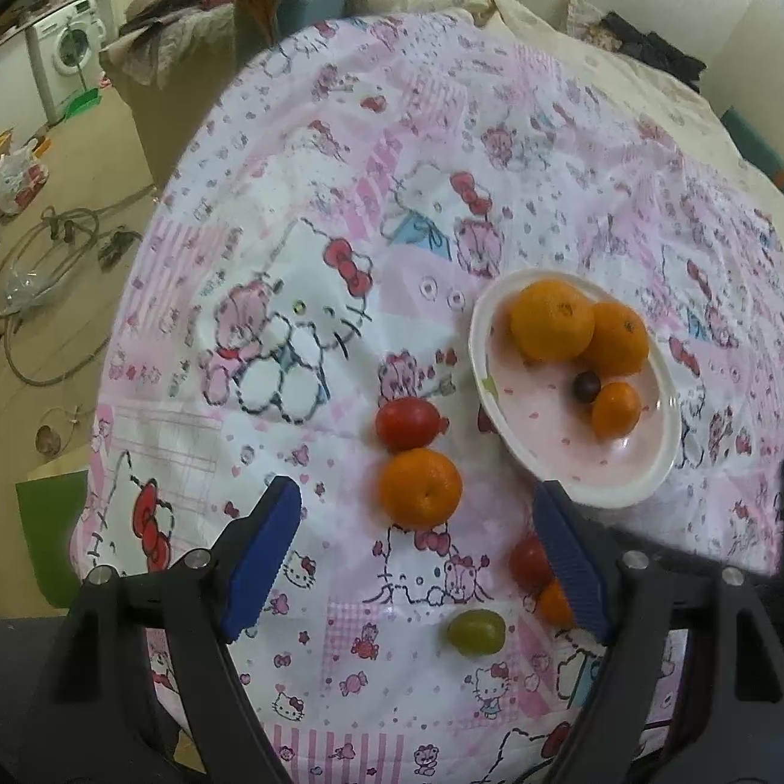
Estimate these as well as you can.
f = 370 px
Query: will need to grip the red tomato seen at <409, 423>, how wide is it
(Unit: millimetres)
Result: Maybe 38 mm.
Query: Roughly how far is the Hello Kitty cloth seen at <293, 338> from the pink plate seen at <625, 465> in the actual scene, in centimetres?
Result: ~25.0 cm
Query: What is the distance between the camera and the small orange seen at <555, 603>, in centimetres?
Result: I'd say 18.2 cm.
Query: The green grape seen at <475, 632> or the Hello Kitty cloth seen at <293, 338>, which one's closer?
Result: The green grape is nearer.
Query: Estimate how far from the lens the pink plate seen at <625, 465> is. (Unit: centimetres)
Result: Looks like 24.6 cm.
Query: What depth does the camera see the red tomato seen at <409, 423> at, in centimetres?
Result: The depth is 20.3 cm.
